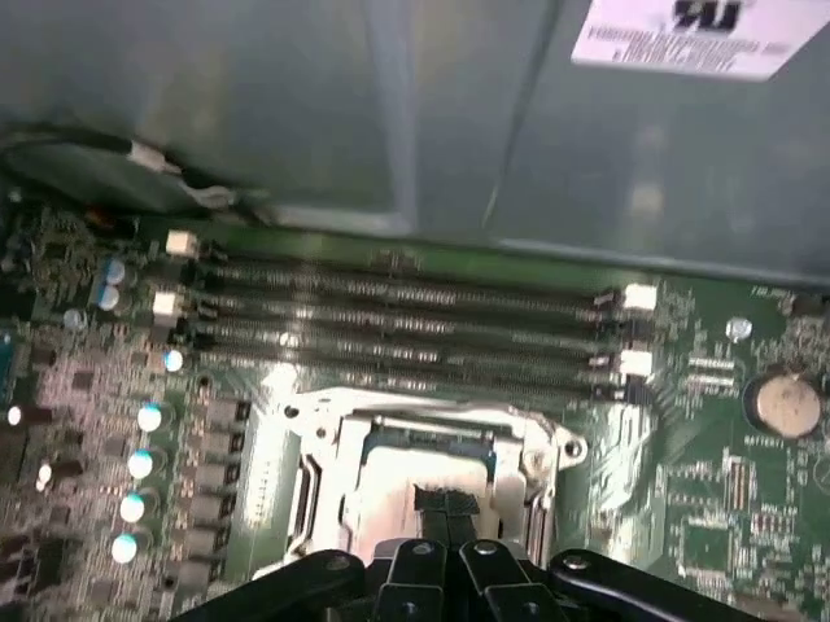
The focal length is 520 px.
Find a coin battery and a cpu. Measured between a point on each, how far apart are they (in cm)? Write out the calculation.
Coin battery: pixel (783, 406), depth ~ 16.4 cm
Cpu: pixel (389, 483), depth ~ 16.4 cm
Gap across the image ~ 13.0 cm
Depth gap = 16.4 - 16.4 = 0.0 cm
Total distance = sqrt(gap across the image**2 + depth gap**2) = sqrt(13.0**2 + 0.0**2) = 13.0 cm
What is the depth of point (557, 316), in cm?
17.4
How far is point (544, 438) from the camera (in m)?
0.167
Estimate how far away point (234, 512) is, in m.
0.171
